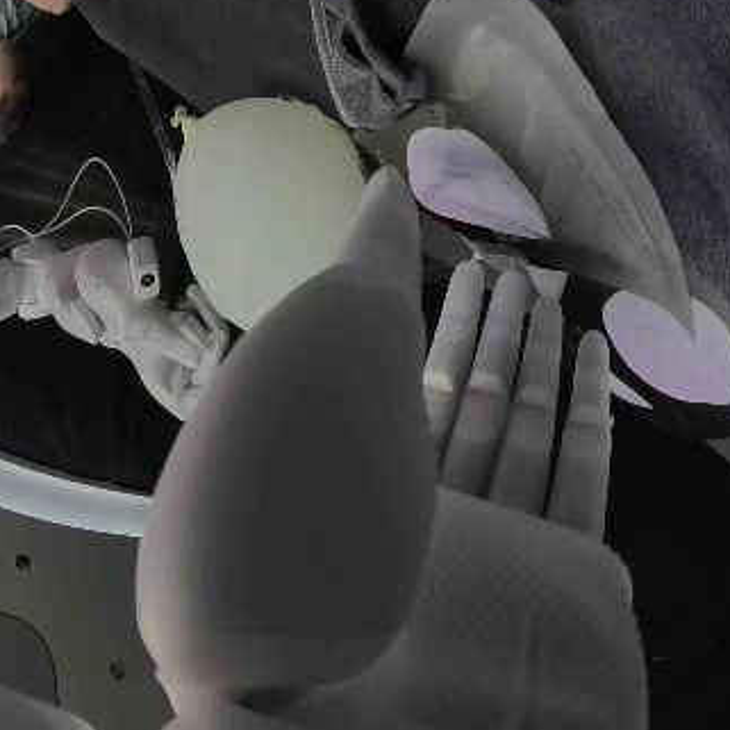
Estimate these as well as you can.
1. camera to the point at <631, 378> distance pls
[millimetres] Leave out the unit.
177
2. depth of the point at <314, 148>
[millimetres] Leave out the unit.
194
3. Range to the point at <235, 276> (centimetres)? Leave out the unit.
21.0
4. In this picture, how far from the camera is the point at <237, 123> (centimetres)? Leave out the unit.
18.0
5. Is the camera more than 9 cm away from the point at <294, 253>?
yep
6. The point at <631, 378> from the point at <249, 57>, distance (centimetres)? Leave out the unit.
35.7
